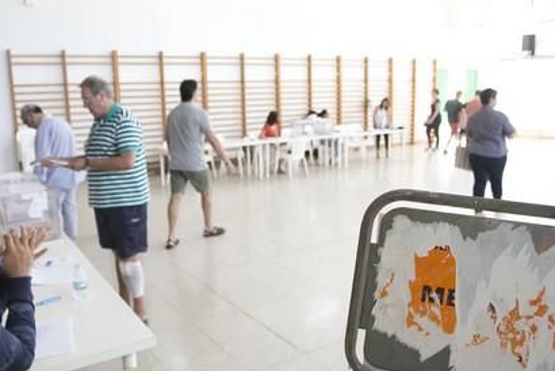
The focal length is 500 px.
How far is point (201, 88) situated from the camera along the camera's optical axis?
9361 mm

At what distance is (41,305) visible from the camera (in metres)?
1.71

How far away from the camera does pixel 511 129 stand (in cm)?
558

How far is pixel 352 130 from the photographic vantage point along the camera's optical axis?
1011 cm

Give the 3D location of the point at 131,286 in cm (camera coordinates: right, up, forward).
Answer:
(-86, -60, 287)

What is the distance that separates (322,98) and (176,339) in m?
9.09

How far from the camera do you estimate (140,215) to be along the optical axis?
9.22 ft

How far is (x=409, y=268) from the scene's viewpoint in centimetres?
87

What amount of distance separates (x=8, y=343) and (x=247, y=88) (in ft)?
30.2

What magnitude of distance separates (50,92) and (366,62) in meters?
7.01

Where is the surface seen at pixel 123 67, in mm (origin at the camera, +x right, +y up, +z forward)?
(-2597, 1988, 8414)

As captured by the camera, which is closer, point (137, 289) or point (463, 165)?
point (137, 289)

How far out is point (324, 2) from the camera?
10.9m

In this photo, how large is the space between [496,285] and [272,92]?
9820mm

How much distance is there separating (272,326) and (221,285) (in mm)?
801

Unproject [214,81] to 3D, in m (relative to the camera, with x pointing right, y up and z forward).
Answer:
(-1.21, 1.93, 9.58)

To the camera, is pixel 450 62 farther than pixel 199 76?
Yes

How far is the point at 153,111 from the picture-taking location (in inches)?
350

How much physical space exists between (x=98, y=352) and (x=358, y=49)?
36.5 ft

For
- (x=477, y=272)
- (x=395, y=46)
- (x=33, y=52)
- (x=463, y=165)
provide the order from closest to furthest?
(x=477, y=272) < (x=463, y=165) < (x=33, y=52) < (x=395, y=46)

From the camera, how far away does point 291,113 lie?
35.5 feet

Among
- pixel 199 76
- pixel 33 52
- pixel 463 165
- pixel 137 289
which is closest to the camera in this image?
pixel 137 289

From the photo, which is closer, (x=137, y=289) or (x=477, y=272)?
(x=477, y=272)
